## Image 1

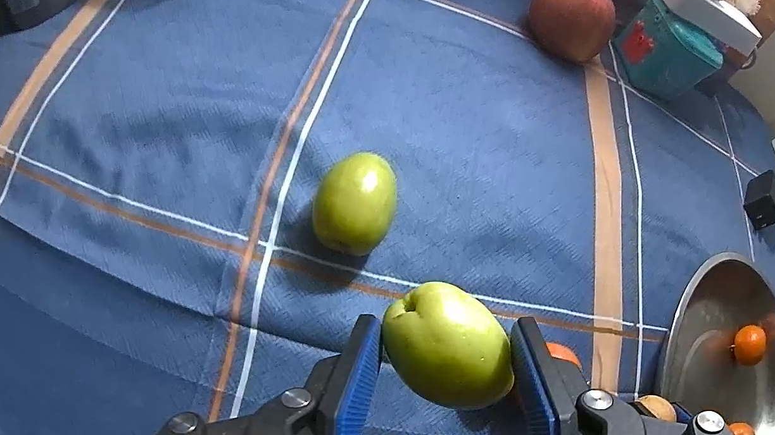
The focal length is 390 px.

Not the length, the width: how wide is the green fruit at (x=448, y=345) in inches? About 1.4 inches.
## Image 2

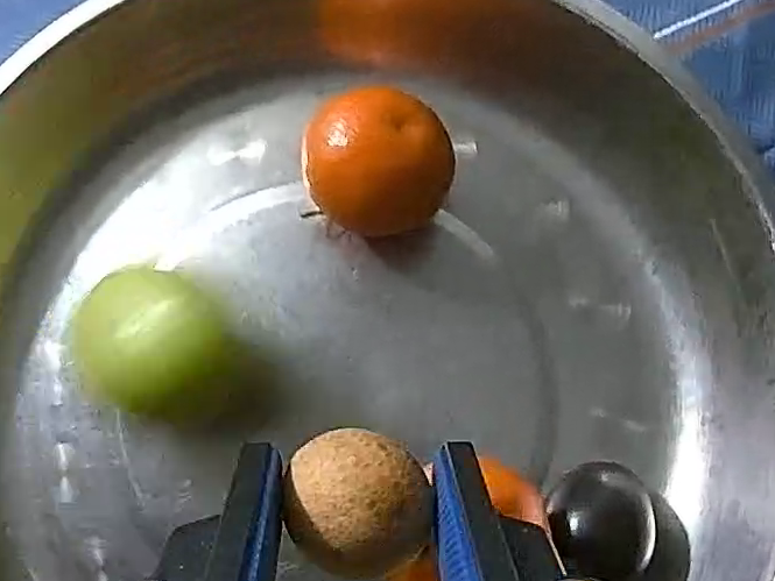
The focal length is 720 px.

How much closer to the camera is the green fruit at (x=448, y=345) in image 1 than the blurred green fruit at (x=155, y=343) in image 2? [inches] 1.5 inches.
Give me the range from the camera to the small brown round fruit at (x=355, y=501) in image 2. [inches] About 4.4 inches.
